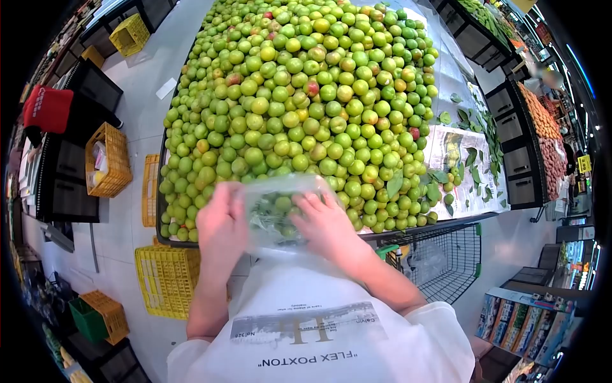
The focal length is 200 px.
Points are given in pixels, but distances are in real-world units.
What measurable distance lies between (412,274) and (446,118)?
39.55 inches

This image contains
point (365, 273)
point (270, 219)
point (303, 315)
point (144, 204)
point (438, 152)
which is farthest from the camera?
point (144, 204)

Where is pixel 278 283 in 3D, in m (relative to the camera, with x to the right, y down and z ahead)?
(-0.047, 0.146, 0.301)

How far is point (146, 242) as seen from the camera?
1.303 meters

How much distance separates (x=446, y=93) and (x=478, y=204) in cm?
48.8

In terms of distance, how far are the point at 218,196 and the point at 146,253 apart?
95.7cm

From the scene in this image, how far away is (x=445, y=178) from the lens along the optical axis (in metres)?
0.594

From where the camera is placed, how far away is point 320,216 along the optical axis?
333mm

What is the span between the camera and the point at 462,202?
59.5 centimetres

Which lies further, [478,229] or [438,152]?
[478,229]

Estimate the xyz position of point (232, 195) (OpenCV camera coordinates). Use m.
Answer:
(-0.101, 0.001, 0.253)

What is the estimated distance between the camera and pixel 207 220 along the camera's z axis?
226mm

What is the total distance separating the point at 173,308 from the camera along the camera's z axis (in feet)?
2.391

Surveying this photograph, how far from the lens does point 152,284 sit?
28.62 inches

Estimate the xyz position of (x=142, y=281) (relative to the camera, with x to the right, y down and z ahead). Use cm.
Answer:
(-90.8, 48.1, 71.9)

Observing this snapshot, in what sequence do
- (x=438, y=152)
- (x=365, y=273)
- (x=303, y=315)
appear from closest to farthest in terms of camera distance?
(x=303, y=315)
(x=365, y=273)
(x=438, y=152)

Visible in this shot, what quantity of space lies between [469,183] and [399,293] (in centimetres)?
64.1

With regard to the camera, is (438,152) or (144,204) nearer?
(438,152)

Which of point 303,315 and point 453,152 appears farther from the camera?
point 453,152

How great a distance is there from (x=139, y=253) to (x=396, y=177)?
122.5cm

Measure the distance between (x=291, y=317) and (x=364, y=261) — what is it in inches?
5.85

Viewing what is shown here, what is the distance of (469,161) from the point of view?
610 mm

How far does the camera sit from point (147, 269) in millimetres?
731
